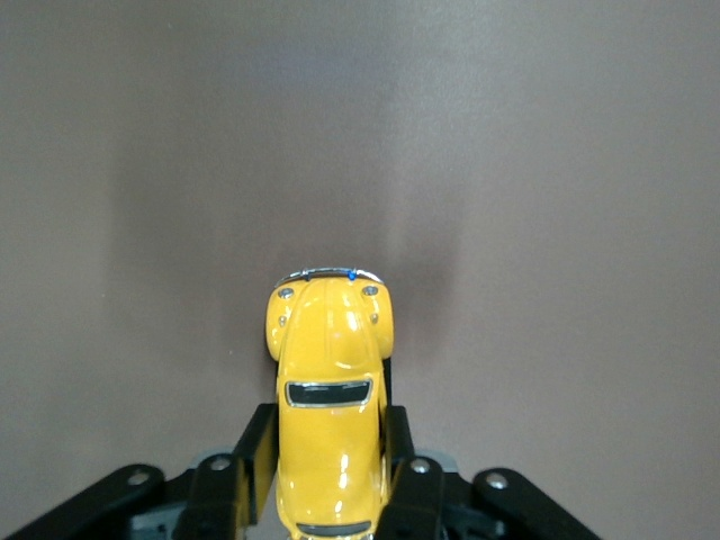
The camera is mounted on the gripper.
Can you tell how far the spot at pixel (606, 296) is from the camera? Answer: 17.9 centimeters
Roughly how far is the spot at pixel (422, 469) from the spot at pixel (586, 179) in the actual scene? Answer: 13.3 centimeters
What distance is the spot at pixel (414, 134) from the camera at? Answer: 17.3 centimeters
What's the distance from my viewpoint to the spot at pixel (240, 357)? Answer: 17.6 centimeters
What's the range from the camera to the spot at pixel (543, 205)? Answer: 17.6 centimeters
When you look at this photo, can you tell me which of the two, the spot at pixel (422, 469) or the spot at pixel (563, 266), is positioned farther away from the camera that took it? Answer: the spot at pixel (563, 266)
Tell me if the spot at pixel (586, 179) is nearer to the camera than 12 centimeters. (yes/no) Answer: no
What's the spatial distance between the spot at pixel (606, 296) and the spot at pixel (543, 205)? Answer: 4.6 centimeters
